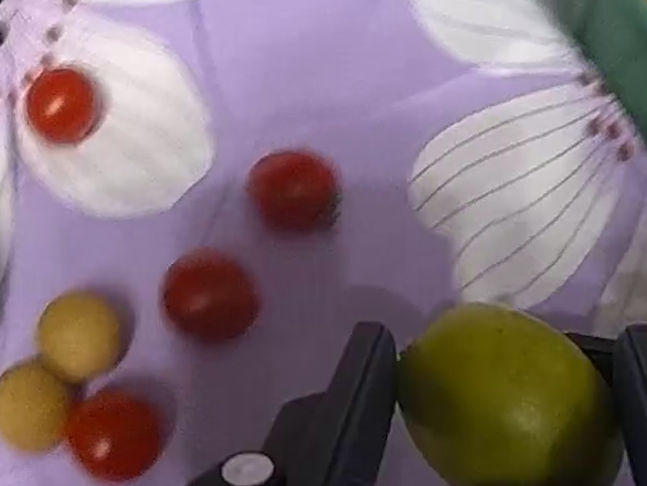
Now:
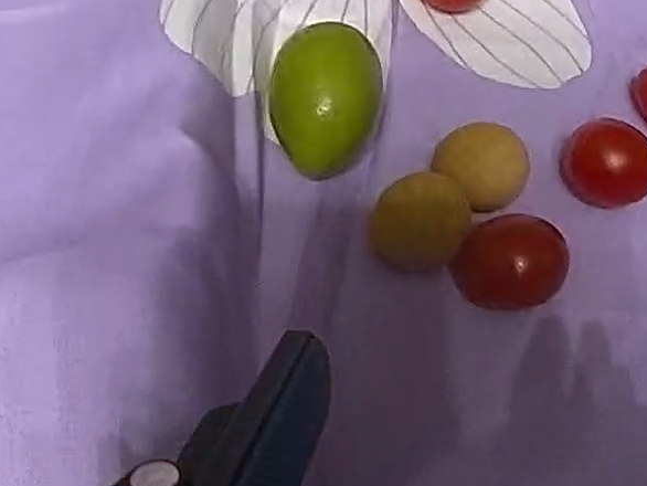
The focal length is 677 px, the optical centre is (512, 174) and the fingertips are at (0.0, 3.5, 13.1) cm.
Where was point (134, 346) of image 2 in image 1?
out of view
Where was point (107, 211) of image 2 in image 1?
out of view
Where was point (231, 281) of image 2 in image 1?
out of view
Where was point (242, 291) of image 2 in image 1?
out of view
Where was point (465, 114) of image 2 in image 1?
[75, 269]
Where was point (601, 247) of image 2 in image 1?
[220, 387]
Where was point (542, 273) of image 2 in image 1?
[136, 443]
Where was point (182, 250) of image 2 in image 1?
out of view
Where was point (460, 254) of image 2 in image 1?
[72, 433]
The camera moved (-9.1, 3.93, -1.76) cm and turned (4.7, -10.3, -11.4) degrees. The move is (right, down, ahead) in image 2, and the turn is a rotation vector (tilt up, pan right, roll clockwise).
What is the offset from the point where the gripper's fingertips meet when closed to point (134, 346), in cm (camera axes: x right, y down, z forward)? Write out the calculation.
Same point in image 1: out of view, so can't triangulate
Estimated depth ~ 11.5 cm
Right of the camera ~ -7.4 cm
Down from the camera ~ 3.4 cm
From the fingertips = (right, down, depth) - fingertips = (-7.4, 3.4, 11.5) - (0.0, 3.5, 13.1) = (-7.4, -0.1, -1.6) cm
Between the fingers? no
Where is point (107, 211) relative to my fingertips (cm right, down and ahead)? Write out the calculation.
Same point in image 1: out of view, so can't triangulate
Estimated depth ~ 13.5 cm
Right of the camera ~ -9.3 cm
Down from the camera ~ 0.9 cm
From the fingertips = (right, down, depth) - fingertips = (-9.3, 0.9, 13.5) - (0.0, 3.5, 13.1) = (-9.3, -2.6, 0.4) cm
Between the fingers? no
